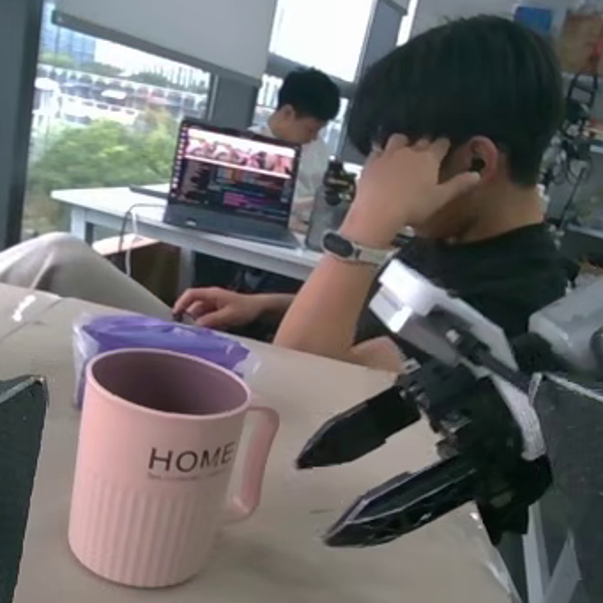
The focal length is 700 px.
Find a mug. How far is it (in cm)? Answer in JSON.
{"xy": [170, 499], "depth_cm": 30.7}
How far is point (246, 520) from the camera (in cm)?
39.2
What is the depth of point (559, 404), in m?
0.096
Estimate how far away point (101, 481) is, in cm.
31.0
